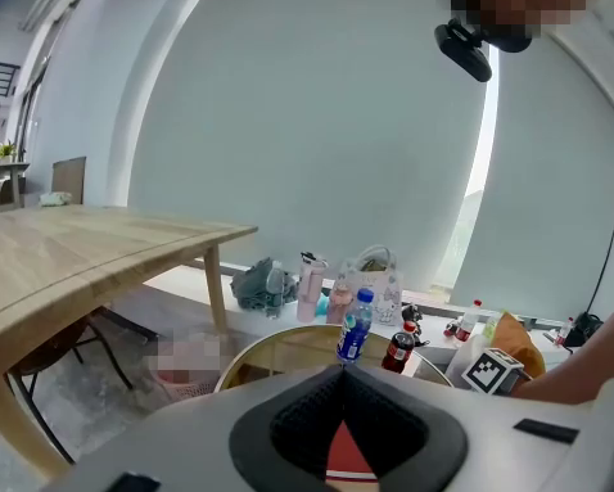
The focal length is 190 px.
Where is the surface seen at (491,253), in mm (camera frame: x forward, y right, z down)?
(709, 905, 16)

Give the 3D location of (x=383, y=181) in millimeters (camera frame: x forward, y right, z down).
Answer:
(763, 312, -277)

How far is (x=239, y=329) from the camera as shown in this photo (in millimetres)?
722

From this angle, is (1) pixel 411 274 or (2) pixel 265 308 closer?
(2) pixel 265 308

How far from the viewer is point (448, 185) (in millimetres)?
716

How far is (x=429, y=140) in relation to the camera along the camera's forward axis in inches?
27.22

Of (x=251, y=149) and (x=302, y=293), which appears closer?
(x=302, y=293)

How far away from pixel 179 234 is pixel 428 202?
2.910ft

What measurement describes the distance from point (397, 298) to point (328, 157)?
676 millimetres

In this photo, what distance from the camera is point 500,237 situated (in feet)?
2.250

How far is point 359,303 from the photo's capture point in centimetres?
44.3

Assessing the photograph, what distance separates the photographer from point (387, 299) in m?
0.753

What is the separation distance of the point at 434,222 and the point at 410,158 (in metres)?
0.306

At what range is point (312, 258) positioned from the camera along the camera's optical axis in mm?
688

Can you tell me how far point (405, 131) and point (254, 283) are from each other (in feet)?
2.886

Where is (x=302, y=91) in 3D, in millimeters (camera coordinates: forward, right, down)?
(736, -40, -659)

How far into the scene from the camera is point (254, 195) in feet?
2.800

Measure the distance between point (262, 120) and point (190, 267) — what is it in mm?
827

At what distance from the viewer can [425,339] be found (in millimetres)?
654

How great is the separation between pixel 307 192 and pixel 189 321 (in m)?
0.778
